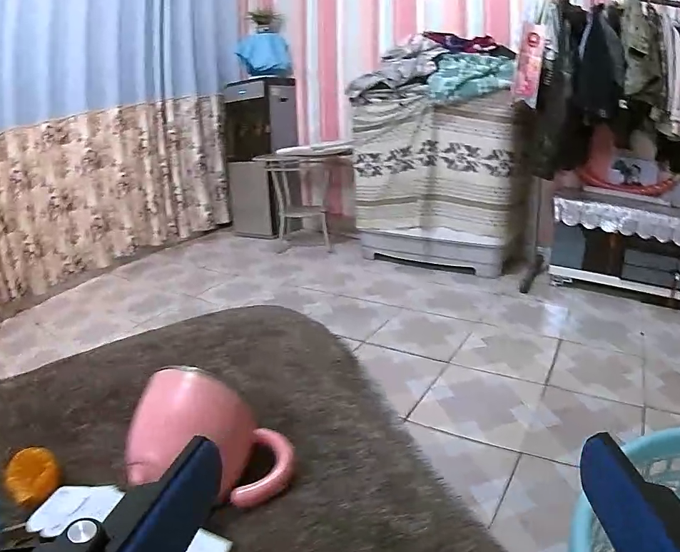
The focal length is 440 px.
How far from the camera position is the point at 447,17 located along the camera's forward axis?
204.7 centimetres

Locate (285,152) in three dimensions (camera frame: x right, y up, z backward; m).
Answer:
(-0.294, 0.648, -2.260)

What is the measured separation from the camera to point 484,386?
1.16 m

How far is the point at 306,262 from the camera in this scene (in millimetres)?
2266

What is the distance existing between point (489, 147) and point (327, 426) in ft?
5.54

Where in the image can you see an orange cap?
[33,473]

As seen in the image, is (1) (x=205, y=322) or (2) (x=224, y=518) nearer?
(2) (x=224, y=518)

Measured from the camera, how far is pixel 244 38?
2.55 m

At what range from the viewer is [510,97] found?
5.267 feet

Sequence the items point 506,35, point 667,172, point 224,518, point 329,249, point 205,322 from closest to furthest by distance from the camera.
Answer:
point 224,518
point 205,322
point 667,172
point 506,35
point 329,249

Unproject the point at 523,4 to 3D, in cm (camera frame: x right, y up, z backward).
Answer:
(86.8, 141.8, -180.1)

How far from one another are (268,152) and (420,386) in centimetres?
193.6

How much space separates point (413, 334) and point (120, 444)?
1.27m

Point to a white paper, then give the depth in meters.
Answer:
[78,506], 0.207 meters

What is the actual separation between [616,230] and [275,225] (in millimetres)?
1955

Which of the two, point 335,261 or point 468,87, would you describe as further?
point 335,261

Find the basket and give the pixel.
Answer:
(599, 520)

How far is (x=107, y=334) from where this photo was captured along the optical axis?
65.08 inches

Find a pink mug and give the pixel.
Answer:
[192, 427]

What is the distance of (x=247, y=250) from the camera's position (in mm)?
2564

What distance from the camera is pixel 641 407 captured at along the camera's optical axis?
0.97 metres
